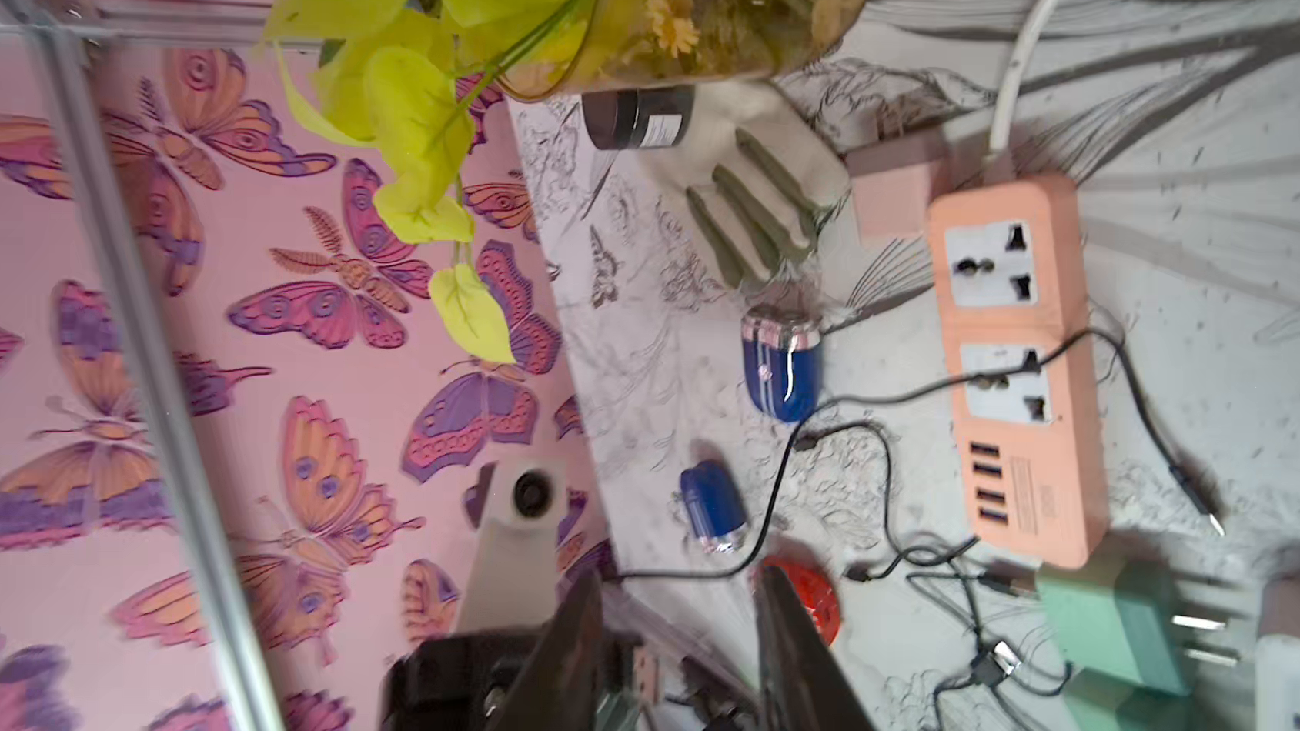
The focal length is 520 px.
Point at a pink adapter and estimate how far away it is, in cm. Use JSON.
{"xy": [893, 195], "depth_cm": 25.4}
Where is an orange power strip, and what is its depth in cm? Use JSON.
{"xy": [1005, 364], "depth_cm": 22.7}
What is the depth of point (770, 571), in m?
0.094
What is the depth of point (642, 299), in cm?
50.6
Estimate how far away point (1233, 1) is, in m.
0.171
